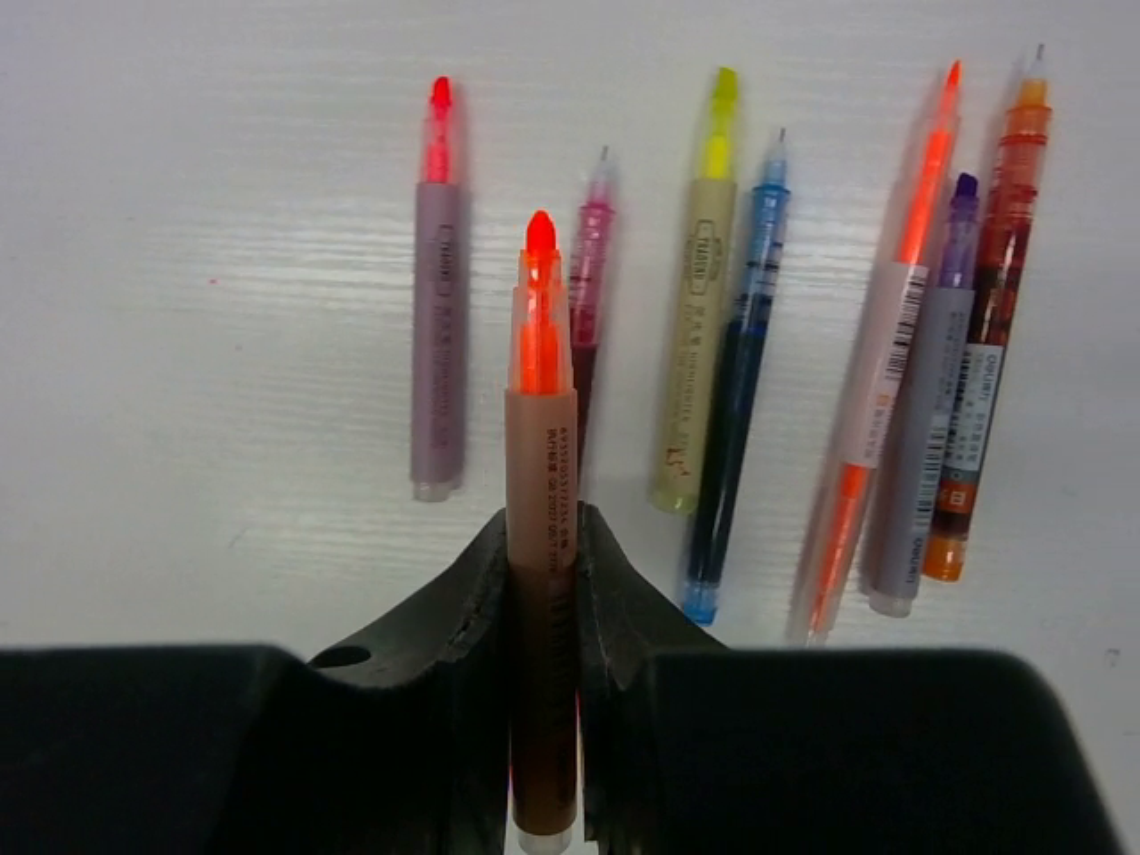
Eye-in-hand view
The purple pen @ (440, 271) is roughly 1.3 cm across.
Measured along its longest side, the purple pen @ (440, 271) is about 10.7 cm.
